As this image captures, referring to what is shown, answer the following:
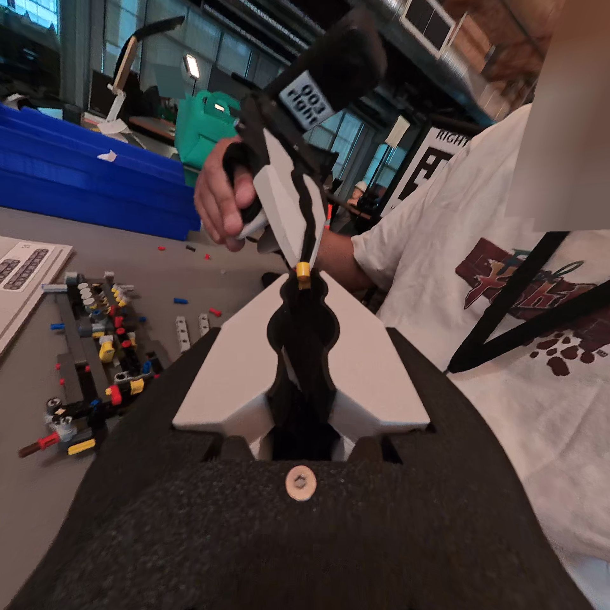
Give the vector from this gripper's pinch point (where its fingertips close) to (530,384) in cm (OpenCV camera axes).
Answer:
(20.4, 8.7, 7.9)

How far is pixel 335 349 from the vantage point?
0.284 feet

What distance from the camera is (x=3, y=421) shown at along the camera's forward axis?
0.161 meters

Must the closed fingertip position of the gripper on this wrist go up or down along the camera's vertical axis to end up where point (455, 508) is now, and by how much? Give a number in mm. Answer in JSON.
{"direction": "down", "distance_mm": 51}

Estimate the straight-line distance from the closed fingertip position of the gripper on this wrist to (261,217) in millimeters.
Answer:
53

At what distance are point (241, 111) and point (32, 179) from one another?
14.32 inches

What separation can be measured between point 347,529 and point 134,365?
0.199m

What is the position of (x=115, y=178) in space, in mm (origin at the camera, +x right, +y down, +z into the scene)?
(-276, -185, 374)

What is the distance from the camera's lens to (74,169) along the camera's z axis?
0.349m

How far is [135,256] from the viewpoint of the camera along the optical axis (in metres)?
0.374

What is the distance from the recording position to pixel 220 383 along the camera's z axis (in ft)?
0.244

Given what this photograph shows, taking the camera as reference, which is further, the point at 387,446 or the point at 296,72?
the point at 296,72

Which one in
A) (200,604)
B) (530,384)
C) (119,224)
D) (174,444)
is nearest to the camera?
(200,604)

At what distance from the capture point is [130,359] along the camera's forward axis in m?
0.195

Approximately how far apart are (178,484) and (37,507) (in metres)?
0.164

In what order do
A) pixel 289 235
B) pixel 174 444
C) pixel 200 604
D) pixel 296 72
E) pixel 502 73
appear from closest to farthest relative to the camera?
pixel 200 604 → pixel 174 444 → pixel 289 235 → pixel 296 72 → pixel 502 73

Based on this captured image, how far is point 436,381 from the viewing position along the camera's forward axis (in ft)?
0.248

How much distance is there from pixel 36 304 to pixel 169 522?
301mm

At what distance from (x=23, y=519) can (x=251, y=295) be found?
31.5 cm

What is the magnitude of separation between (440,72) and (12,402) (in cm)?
490.0

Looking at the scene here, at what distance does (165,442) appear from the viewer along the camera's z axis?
0.197 ft

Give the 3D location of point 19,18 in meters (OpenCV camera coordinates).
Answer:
(-4.355, -4.370, 3.900)

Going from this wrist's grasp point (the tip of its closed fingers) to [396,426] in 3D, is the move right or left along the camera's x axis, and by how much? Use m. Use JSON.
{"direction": "right", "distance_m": 0.023}

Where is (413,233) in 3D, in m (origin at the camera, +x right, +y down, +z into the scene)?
(0.172, -0.113, 0.405)

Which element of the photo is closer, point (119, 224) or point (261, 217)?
point (261, 217)

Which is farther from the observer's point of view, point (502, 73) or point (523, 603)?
point (502, 73)

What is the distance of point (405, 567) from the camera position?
4.0 cm
